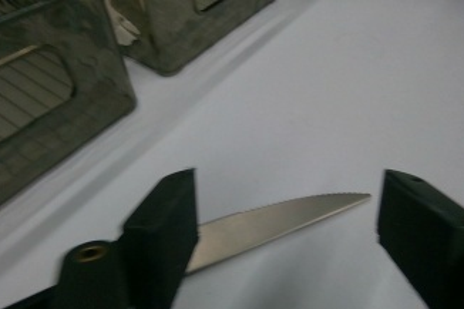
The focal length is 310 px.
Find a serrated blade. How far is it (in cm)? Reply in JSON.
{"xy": [273, 220], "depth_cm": 16.2}
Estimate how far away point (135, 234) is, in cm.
6.7
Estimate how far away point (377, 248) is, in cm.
15.7
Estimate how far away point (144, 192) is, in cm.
16.8
